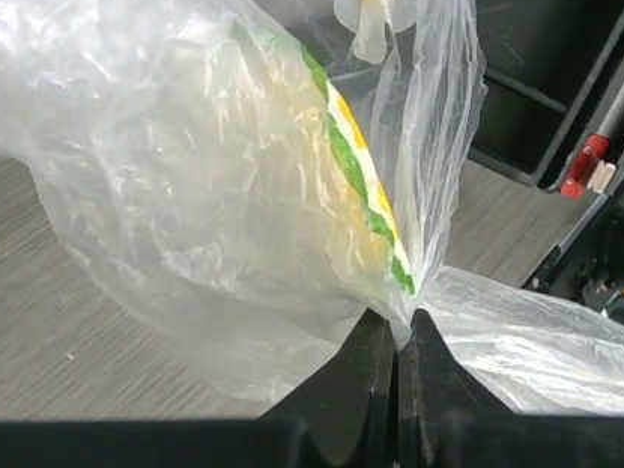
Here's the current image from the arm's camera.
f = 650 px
Work out how far the point at <260, 321> is from the camera's viewpoint. Round it.
Looking through the camera, the point at <260, 321> is about 6 in away.
Can you tell how far the point at <227, 250> is from the camera? Round it.
The camera is separated from the point at <227, 250> by 6 in.
What depth does the camera see the point at <293, 280> at? Round it.
From the lens, the point at <293, 280> is about 6 in away.
Find the distance between the point at <239, 56> and the camera. Round it.
From the lens, the point at <239, 56> is about 6 in away.
Is the point at <9, 361> less than 6 in out from the lens? Answer yes or no.
no
Which is further off, the point at <596, 453> or the point at <84, 372>?
Of the point at <596, 453> and the point at <84, 372>, the one with the larger depth is the point at <84, 372>.
